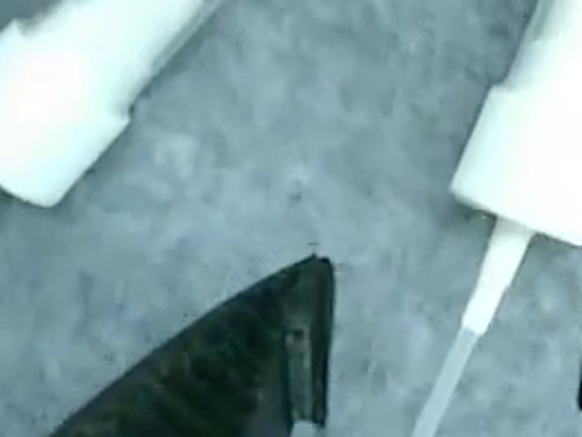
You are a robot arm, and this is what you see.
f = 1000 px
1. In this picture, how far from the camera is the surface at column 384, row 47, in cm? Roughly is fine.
15 centimetres
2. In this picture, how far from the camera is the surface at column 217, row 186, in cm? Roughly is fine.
16 centimetres
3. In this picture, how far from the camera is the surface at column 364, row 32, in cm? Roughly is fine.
15 centimetres
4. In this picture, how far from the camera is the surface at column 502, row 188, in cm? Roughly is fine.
14 centimetres
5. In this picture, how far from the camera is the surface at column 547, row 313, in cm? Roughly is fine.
16 centimetres
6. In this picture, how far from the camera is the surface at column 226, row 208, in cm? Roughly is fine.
16 centimetres
